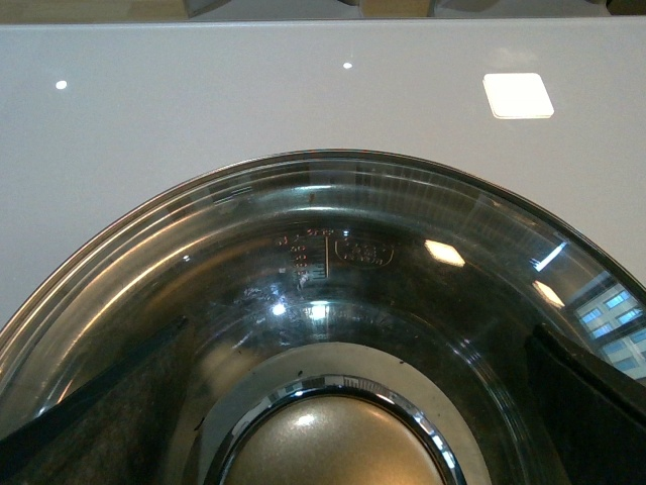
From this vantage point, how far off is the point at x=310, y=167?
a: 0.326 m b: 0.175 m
b
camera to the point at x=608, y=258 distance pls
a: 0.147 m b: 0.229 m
a
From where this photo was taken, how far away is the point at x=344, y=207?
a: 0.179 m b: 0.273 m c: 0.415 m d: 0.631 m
a
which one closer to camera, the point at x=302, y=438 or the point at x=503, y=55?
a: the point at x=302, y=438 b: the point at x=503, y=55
a
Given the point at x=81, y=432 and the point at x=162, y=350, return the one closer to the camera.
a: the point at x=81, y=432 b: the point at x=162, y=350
a
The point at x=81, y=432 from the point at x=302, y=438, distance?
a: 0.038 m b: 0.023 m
a
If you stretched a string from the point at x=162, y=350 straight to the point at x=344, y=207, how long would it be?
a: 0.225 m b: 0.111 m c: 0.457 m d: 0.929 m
b
